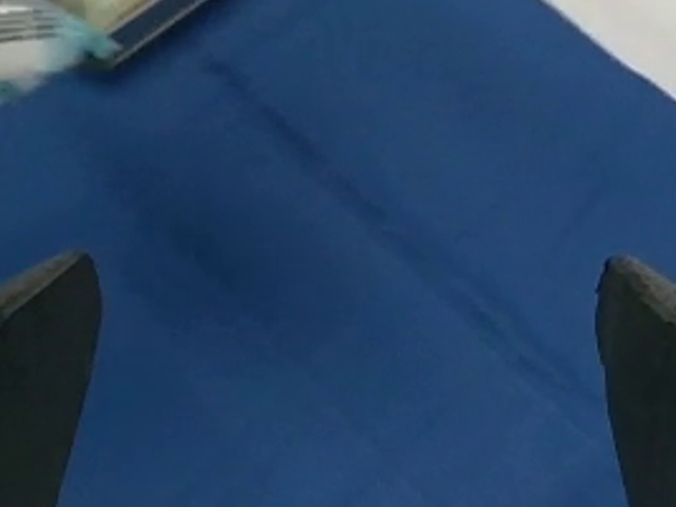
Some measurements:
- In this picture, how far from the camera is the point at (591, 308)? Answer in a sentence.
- The range from the camera to the point at (591, 308) is 45 centimeters.
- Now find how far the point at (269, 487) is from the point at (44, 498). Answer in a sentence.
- The real-world distance between the point at (44, 498) and the point at (269, 487) is approximately 29 centimeters.
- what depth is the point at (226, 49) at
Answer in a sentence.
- In camera coordinates, the point at (226, 49) has a depth of 51 centimeters.
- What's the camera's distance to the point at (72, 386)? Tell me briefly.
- The depth at the point at (72, 386) is 14 centimeters.
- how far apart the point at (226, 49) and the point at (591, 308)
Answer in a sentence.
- The estimated distance from the point at (591, 308) to the point at (226, 49) is 22 centimeters.
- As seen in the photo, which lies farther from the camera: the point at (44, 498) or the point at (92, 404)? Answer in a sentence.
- Comparing how far the point at (44, 498) and the point at (92, 404) are from the camera, the farther is the point at (92, 404).
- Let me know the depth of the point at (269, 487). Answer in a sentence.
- The image puts the point at (269, 487) at a depth of 42 centimeters.
